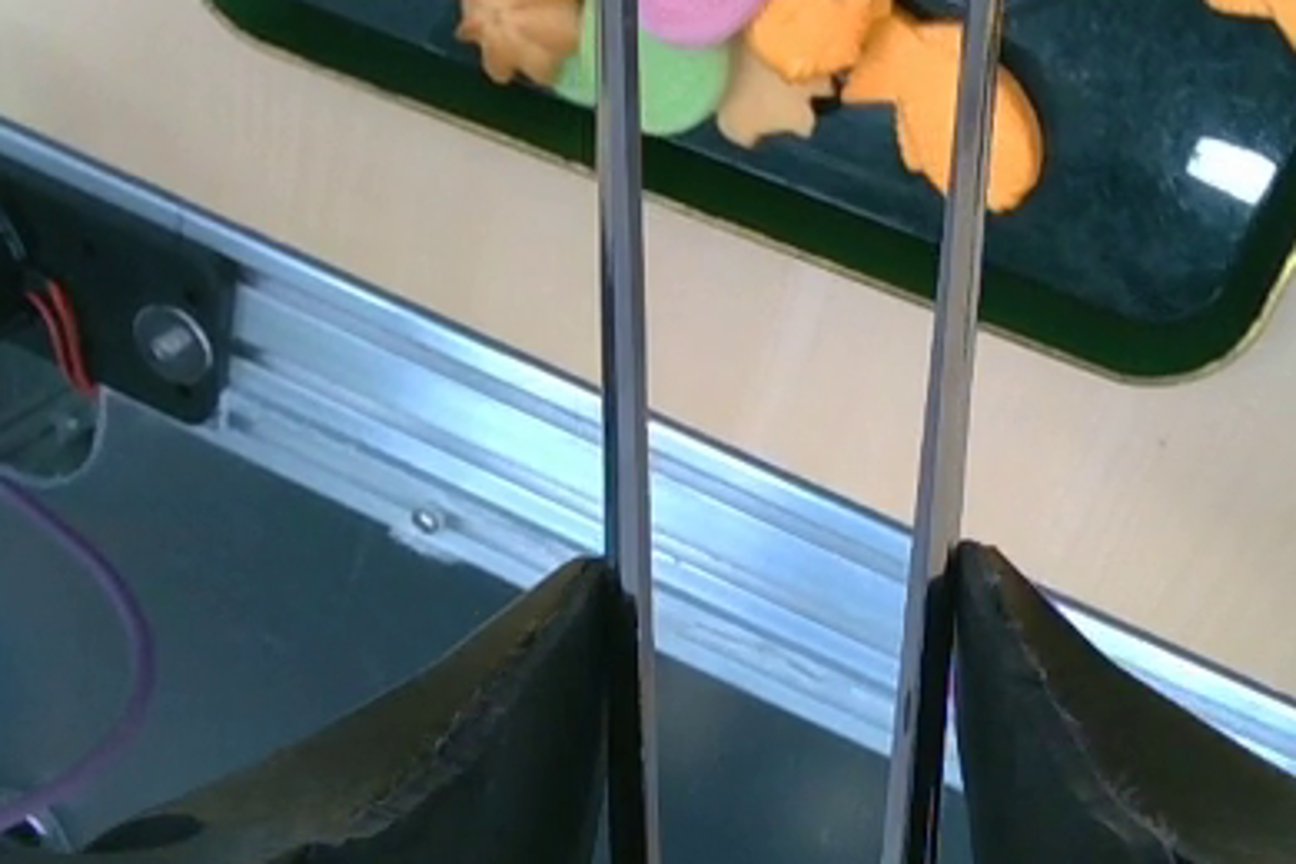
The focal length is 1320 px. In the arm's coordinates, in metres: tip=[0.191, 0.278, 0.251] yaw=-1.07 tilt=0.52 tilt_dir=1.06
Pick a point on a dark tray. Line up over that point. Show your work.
Dark tray: at (1144, 260)
Spot straight below the gripper: (1057, 134)
Error right in the image ~ 0.025 m
Error up in the image ~ -0.034 m
Image right, in the arm's axes = (cos(yaw), sin(yaw)) = (cos(-1.07), sin(-1.07)) = (0.480, -0.877)
Image up, in the arm's axes = (-sin(yaw), cos(yaw)) = (0.877, 0.480)
Move = error right * image right + error up * image up = 0.025 * (0.480, -0.877) + (-0.034) * (0.877, 0.480) = (-0.018, -0.038) m
Target = tip + move = (0.191, 0.278) + (-0.018, -0.038) = (0.173, 0.240) m
Distance to move = sqrt((-0.018)**2 + (-0.038)**2) = 0.042 m
Lined up to begin with (within 0.02 m)? 0.042 >= 0.02, so no
